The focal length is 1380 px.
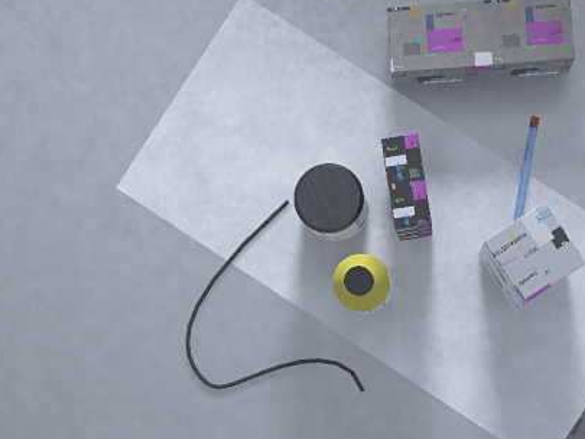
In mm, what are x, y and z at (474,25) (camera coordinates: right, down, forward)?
(195, -208, 1479)

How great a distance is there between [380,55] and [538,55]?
188 millimetres

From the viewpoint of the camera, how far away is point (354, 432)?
5.013ft

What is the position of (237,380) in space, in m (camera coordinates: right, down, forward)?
(-0.061, 0.180, 1.543)

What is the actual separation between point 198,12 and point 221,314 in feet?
1.134

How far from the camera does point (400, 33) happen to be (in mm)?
1487

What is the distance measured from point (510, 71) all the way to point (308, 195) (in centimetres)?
27.0

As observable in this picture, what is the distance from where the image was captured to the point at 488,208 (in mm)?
1534

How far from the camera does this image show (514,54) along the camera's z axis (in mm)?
1472

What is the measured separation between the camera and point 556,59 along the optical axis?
146.7 centimetres

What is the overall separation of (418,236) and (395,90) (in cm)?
17.2

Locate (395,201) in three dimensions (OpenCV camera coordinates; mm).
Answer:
(102, -18, 1373)

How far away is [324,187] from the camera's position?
1.445m

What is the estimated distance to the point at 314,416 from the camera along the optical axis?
153.4 centimetres

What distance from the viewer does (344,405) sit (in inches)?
60.31

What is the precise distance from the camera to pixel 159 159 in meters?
1.580
